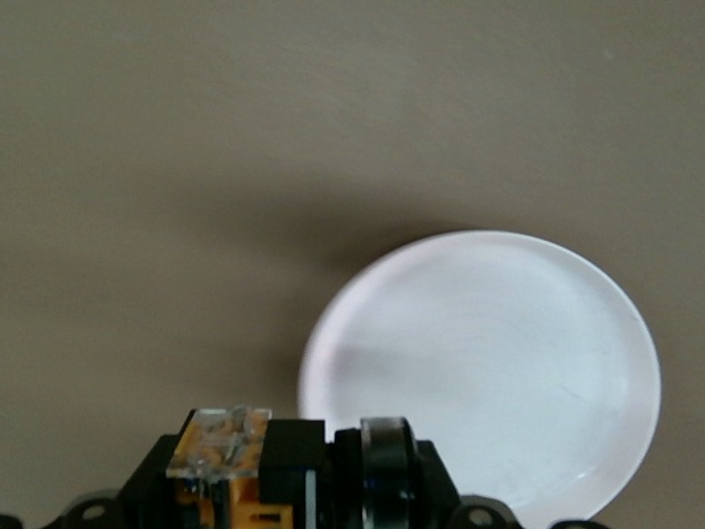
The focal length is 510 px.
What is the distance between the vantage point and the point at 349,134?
0.263m

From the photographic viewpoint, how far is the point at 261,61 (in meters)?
0.258

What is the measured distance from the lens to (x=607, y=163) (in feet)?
0.854

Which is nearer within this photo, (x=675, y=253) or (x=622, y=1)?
(x=622, y=1)

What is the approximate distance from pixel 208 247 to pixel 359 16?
14.2 cm

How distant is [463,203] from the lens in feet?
0.877

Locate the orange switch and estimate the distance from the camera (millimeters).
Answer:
[250, 489], 124 millimeters

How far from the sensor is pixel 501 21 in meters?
0.250

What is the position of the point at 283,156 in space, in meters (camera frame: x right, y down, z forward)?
(-0.036, -0.056, 0.267)

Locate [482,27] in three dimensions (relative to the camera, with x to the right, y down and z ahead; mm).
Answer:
(63, -115, 251)

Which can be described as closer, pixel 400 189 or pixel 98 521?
pixel 98 521

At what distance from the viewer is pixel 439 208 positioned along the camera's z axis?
268 millimetres

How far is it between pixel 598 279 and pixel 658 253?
39mm

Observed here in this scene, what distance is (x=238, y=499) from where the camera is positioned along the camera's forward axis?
4.81 inches

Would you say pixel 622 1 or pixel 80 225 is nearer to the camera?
pixel 622 1

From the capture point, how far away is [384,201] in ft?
0.882

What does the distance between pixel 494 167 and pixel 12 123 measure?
10.13 inches

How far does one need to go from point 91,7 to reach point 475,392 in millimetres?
286
